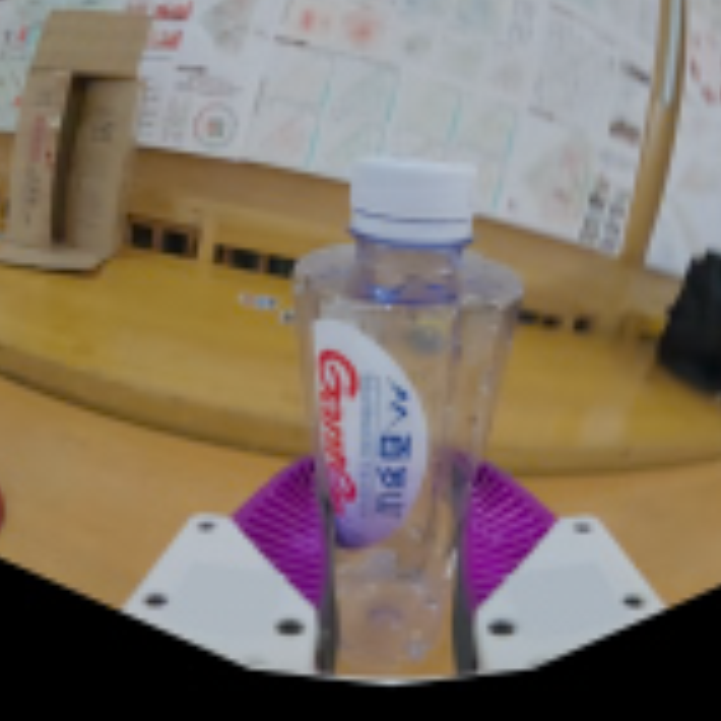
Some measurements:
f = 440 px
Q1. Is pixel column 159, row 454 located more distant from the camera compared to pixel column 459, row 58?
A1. no

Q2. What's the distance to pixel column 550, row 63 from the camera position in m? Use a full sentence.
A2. Relative to the camera, pixel column 550, row 63 sits at a depth of 0.684 meters.

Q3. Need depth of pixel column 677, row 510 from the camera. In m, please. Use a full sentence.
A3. From the lens, pixel column 677, row 510 is about 0.422 meters away.

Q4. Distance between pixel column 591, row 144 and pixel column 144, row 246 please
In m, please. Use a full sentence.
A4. Pixel column 591, row 144 and pixel column 144, row 246 are 0.956 meters apart.

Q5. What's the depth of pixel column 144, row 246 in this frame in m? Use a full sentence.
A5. Looking through the camera, pixel column 144, row 246 is about 0.804 meters away.

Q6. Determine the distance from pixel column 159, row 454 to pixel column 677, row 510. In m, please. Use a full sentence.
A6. Pixel column 677, row 510 lies at a distance from pixel column 159, row 454 of about 0.579 meters.

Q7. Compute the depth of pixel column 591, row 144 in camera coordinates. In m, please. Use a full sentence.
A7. Pixel column 591, row 144 sits 0.761 meters from the camera.

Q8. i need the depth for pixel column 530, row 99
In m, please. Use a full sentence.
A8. From where the picture was taken, pixel column 530, row 99 is about 0.715 meters away.

